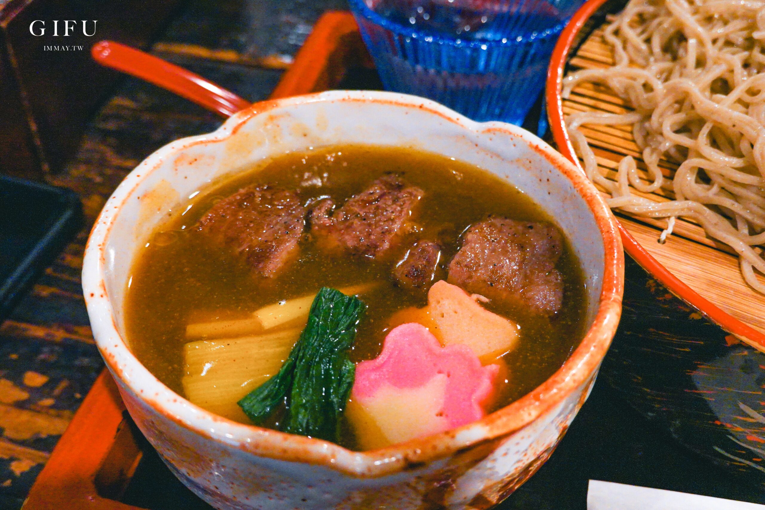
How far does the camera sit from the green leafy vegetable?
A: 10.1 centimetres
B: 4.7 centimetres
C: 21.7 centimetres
C
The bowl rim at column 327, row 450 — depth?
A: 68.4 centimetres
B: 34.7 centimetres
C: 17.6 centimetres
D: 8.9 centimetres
C
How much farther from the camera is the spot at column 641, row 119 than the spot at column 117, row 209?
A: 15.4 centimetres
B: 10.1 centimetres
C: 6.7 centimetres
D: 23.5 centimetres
C
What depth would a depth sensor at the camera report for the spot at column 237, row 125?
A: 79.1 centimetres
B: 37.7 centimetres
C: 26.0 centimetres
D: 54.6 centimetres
C
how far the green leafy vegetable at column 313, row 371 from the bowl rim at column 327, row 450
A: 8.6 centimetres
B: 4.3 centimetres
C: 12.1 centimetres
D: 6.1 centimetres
B
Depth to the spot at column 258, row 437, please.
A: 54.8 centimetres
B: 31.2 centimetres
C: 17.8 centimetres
C
